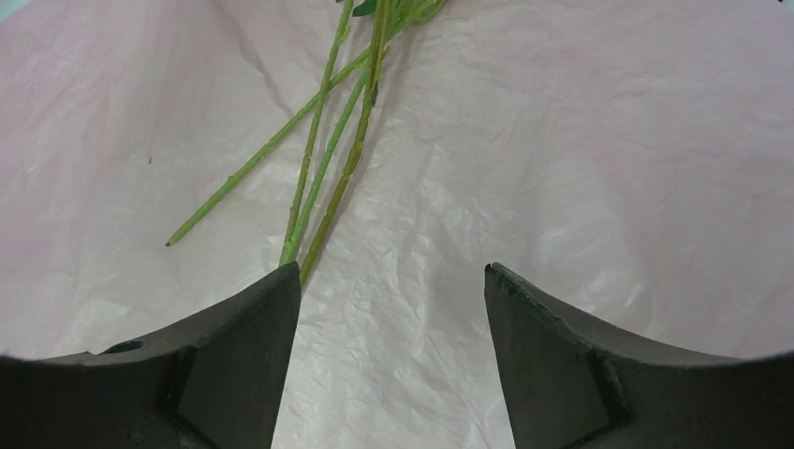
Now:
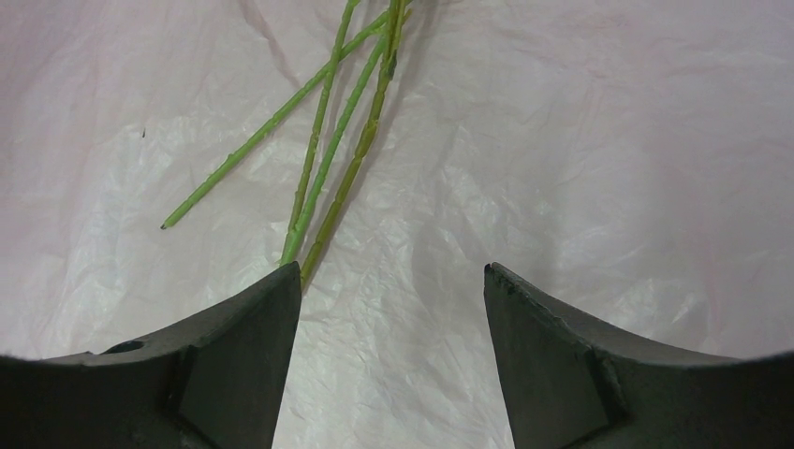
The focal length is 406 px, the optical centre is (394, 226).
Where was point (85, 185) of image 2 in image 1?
[94, 208]
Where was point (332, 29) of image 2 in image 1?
[321, 64]
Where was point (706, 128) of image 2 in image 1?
[644, 141]
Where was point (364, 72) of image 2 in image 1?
[350, 101]
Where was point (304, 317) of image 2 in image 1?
[301, 321]
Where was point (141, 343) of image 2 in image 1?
on the gripper
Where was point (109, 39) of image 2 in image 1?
[117, 77]
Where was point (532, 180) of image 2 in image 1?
[500, 190]
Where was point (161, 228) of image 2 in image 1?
[166, 245]
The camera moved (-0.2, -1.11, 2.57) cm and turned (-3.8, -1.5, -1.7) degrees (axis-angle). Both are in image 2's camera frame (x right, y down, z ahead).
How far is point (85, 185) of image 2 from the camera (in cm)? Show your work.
In image 1: (94, 208)
Lens distortion: small
With the camera's turn undone = (94, 208) rotated by (3.8, 1.5, 1.7) degrees = (109, 173)
Shift in x = 109 - 85 = 24 px
Pixels from centre = 109 - 394 = -285 px
Depth = (focal length · move right - pixels from centre · move ahead) / shift = (406 · (-0.2) - (-285) · 2.57) / 24 = (-81.2 - (-732.45)) / 24 = 651.25 / 24 = 27.1 cm
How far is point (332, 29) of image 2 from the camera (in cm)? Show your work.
In image 1: (321, 64)
Lens distortion: small
With the camera's turn undone = (321, 64) rotated by (3.8, 1.5, 1.7) degrees = (335, 31)
Shift in x = 335 - 332 = 3 px, too small to triangulate
Depth ≈ 25.0 cm
